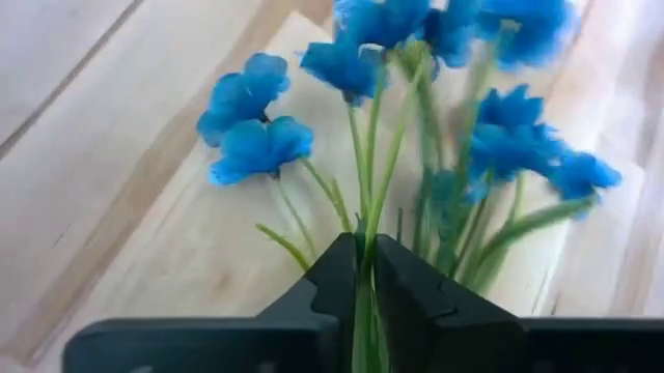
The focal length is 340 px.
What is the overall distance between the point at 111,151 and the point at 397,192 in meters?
0.110

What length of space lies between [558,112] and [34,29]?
9.43 inches

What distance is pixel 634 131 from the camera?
208 mm

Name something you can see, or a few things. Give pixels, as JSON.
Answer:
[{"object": "green stems", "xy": [365, 312]}]

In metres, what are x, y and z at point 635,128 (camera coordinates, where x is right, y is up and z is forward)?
(0.189, 0.038, 0.209)

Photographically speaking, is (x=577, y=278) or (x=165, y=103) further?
(x=577, y=278)

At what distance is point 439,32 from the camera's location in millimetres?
132

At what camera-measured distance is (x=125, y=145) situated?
116 millimetres

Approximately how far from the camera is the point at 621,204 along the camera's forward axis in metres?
0.197

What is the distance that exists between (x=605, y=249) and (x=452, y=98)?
0.128 m

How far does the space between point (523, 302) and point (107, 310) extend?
0.584ft

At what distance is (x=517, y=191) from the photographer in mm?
168

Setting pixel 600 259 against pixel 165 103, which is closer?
pixel 165 103

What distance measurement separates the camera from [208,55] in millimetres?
128

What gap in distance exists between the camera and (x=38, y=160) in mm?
107

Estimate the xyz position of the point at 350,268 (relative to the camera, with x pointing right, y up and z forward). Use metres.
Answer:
(0.004, -0.019, 0.079)

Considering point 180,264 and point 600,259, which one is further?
point 600,259

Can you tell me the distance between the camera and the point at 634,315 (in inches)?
7.50
